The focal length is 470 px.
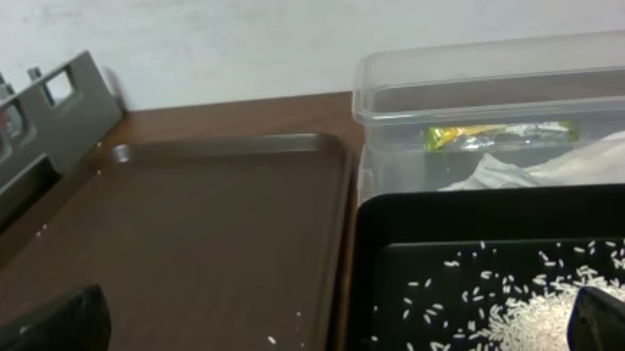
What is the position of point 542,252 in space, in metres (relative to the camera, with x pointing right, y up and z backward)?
(0.162, -0.054, -0.324)

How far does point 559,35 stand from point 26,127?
0.613 meters

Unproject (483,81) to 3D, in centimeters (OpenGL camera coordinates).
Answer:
(17.6, 9.7, -46.9)

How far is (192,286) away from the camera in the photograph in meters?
0.351

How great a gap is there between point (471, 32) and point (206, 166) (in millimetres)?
353

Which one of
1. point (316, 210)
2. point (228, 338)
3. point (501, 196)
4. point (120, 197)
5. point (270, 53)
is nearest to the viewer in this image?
point (228, 338)

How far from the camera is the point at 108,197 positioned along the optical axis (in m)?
0.476

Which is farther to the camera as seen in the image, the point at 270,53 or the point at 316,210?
the point at 270,53

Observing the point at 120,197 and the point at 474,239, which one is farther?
the point at 120,197

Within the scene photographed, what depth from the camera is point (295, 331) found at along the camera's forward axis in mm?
301

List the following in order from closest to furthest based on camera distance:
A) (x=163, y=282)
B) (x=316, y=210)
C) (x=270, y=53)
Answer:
1. (x=163, y=282)
2. (x=316, y=210)
3. (x=270, y=53)

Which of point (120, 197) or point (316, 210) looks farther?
point (120, 197)

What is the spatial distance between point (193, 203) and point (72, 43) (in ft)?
1.090

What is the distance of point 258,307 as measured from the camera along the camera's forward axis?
32.4 centimetres

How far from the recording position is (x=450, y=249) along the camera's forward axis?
342mm

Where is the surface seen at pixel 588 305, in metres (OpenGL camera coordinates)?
(0.052, -0.025, -0.086)

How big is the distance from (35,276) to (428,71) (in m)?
0.473

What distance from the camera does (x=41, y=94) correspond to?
51.4 centimetres

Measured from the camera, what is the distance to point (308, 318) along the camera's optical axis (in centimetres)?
30.9

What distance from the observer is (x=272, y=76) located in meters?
0.612

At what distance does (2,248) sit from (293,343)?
28.6 centimetres

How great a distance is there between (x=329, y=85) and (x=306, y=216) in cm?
26.1

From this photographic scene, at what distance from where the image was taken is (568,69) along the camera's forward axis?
0.569 m
